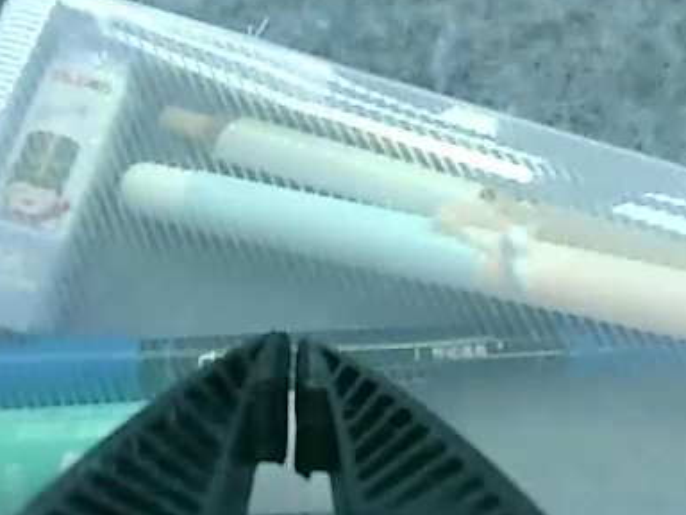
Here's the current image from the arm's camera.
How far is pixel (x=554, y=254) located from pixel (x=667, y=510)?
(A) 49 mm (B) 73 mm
A
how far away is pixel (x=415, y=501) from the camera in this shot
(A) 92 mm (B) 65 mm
A
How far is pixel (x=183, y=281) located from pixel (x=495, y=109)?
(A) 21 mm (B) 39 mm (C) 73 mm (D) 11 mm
C
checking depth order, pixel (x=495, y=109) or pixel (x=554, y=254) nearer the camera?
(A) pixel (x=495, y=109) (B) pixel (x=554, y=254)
B
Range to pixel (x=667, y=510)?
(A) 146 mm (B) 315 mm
A
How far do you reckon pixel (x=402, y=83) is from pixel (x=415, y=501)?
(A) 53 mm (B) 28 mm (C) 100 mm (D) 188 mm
C
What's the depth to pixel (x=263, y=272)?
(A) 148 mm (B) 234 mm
A
